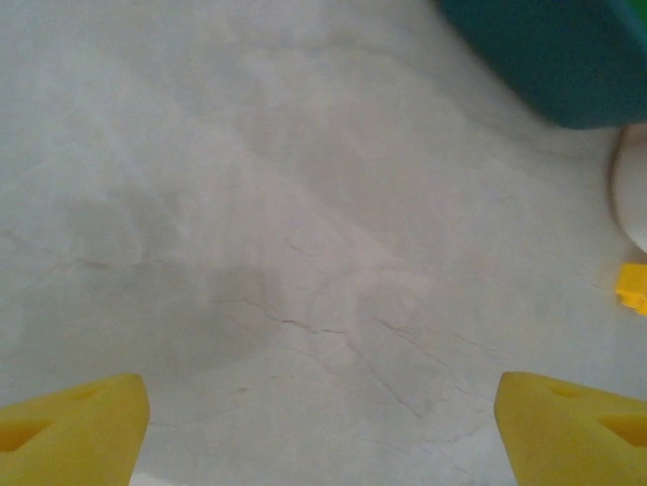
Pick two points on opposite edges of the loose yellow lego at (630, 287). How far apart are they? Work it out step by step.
Actual size ≈ 2.7 cm
Edges: (630, 262), (630, 308)
Apparent size = 308 − 262 = 46 px
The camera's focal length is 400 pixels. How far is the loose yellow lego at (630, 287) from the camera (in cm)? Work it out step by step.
Distance = focal length × actual size ÷ apparent size = 400 × 2.7 ÷ 46 = 23.5 cm
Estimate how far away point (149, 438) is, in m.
0.13
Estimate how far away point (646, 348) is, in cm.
26.0
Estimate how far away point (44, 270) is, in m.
0.12
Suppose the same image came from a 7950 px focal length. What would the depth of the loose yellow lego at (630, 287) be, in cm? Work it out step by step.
Distance = focal length × actual size ÷ apparent size = 7950 × 2.7 ÷ 46 = 466.6 cm
